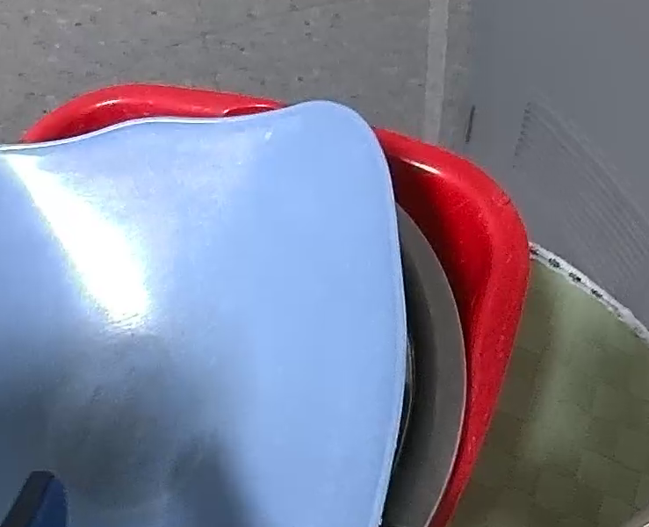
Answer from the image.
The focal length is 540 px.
camera to the spot at pixel (74, 30) distance pls
[mm] Roughly is fine.
937 mm

What depth would a depth sensor at the camera report for the spot at pixel (291, 39)? [mm] Roughly is fine.
1180 mm

In this picture, how far from the camera is the spot at pixel (614, 119)? [mm] Roughly is fine.
911 mm

What distance separates the spot at pixel (50, 92) from the camera? [mm] Roughly is fine.
1017 mm

How much distance separates the camera from the spot at pixel (598, 90)? [mm] Roughly is fine.
924 mm

please estimate depth for the spot at pixel (450, 131)
[mm] Roughly is fine.
1471 mm

What distance separates the spot at pixel (291, 39) from the spot at pixel (74, 30)? [mm] Roughly is fine.
478 mm

